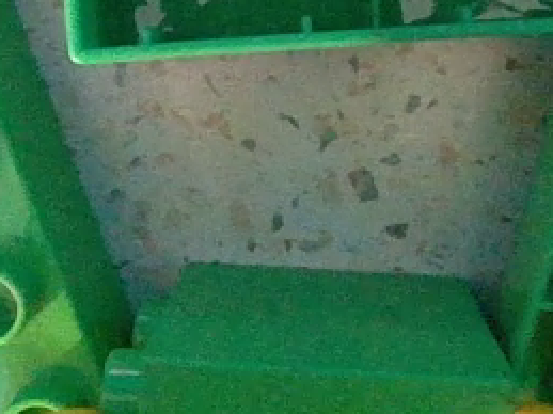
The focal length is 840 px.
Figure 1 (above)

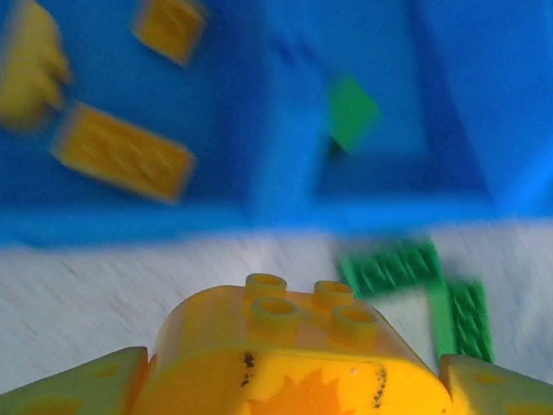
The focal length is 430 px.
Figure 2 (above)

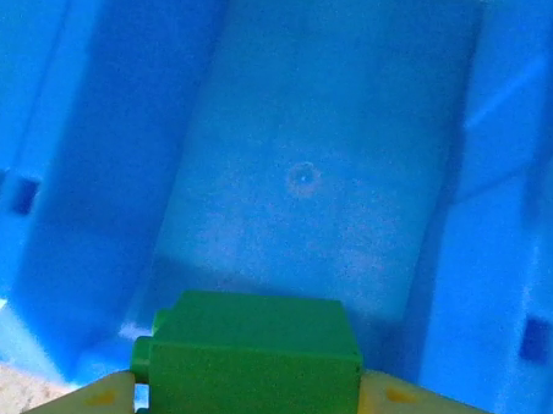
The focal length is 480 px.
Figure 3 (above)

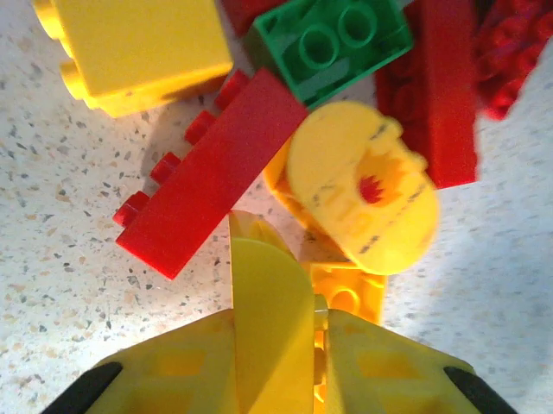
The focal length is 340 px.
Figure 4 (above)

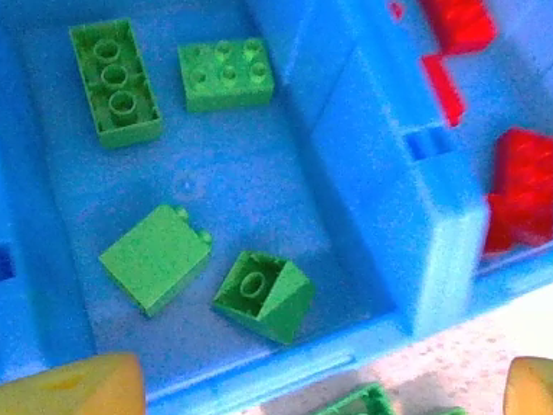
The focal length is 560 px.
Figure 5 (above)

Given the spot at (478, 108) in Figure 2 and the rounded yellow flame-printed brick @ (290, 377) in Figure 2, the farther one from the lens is the spot at (478, 108) in Figure 2.
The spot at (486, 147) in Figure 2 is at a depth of 25.3 centimetres.
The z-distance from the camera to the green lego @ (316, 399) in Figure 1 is 8.6 centimetres.
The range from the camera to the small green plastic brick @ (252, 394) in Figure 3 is 8.3 centimetres.
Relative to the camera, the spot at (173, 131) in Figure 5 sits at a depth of 30.8 centimetres.
